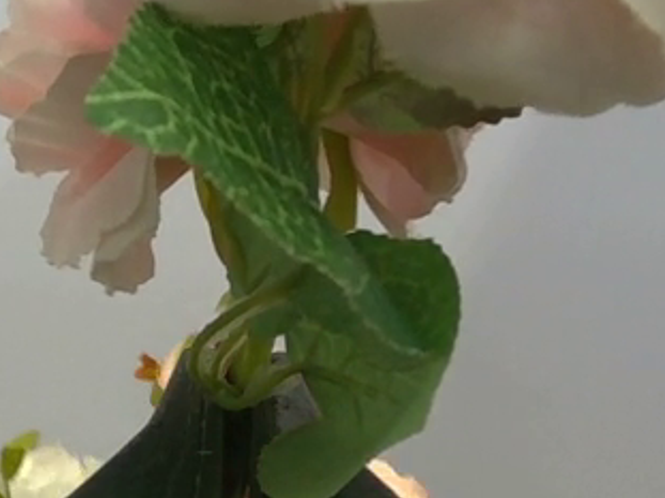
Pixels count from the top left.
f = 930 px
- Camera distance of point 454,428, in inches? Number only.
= 27.4
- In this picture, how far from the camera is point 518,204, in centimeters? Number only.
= 66.6
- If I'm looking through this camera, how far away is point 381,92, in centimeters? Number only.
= 9.3
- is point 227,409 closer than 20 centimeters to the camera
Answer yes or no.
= yes
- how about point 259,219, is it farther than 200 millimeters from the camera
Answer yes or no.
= no
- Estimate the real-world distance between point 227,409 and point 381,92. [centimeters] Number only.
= 4.5
